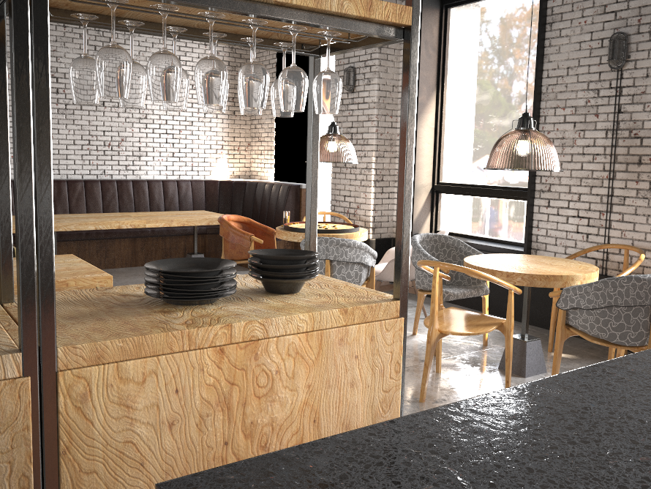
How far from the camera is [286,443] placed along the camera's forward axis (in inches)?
81.1

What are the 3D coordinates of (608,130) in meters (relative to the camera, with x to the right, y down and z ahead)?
(2.38, -0.96, 5.46)

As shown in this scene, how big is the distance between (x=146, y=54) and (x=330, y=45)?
7605 mm

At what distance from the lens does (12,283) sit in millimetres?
2077

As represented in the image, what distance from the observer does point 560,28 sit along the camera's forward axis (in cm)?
577

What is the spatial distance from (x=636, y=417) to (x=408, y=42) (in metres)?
1.42

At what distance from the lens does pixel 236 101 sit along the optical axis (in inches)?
406

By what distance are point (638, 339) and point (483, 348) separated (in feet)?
5.34

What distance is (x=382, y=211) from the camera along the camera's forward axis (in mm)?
7645

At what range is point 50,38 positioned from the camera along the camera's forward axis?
862 centimetres

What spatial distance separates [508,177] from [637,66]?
5.80 ft

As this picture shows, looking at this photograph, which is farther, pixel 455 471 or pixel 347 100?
pixel 347 100

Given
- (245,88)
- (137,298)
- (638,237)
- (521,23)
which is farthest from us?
(521,23)

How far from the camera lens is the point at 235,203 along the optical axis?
963cm

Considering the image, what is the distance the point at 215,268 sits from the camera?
2241 mm

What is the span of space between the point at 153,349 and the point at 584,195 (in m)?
4.82

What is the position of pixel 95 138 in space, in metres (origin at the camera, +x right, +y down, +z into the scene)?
(-3.25, -1.49, 9.11)

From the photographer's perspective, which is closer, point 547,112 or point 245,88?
point 245,88

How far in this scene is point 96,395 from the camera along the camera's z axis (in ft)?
5.54

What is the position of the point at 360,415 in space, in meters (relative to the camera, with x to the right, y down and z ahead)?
(0.12, 0.58, 2.22)

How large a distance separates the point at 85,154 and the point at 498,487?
29.7ft

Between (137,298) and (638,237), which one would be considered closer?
(137,298)

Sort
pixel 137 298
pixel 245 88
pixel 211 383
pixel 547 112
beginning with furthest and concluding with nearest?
pixel 547 112, pixel 137 298, pixel 245 88, pixel 211 383
